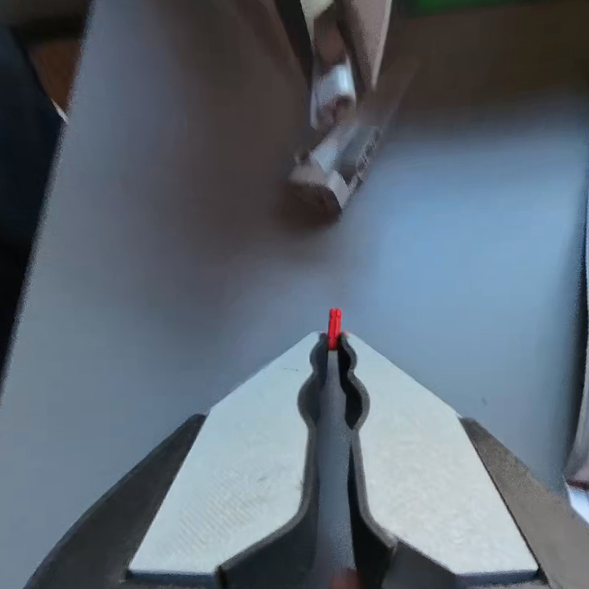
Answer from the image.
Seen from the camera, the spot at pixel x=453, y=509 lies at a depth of 0.066 m.
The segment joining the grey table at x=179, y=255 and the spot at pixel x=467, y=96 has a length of 0.144 m.
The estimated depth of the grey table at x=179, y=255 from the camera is 0.191 m.
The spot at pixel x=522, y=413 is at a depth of 0.140 m.
